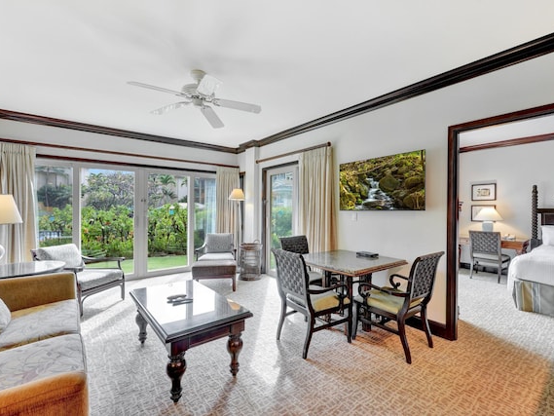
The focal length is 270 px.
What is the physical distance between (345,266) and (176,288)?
1.72 meters

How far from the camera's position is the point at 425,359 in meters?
2.37

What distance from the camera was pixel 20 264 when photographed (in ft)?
10.4

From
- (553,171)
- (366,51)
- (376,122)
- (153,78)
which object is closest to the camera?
(366,51)

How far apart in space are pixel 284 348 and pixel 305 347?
270 mm

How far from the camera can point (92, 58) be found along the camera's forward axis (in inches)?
99.7

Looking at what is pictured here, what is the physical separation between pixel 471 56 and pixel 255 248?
4.02 m

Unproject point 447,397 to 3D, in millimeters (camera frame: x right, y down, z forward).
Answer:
(1207, 1342, 1878)

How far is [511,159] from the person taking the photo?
5311mm

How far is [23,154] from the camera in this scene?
4088mm

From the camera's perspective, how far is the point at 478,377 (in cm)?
210

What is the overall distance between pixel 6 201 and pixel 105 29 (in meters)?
1.95

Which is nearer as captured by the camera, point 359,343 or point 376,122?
point 359,343

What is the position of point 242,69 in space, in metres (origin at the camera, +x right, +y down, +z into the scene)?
(-0.33, -1.36, 2.67)

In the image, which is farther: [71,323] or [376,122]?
[376,122]

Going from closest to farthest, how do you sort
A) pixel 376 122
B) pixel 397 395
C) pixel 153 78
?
pixel 397 395 → pixel 153 78 → pixel 376 122

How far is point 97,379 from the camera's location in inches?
85.2

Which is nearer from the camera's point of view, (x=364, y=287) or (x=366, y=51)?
(x=366, y=51)

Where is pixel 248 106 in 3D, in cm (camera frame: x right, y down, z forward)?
(-27, -99, 266)

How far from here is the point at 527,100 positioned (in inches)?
88.8

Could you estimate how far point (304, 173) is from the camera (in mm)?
4439

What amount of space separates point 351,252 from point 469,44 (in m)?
2.45

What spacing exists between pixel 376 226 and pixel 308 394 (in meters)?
2.13
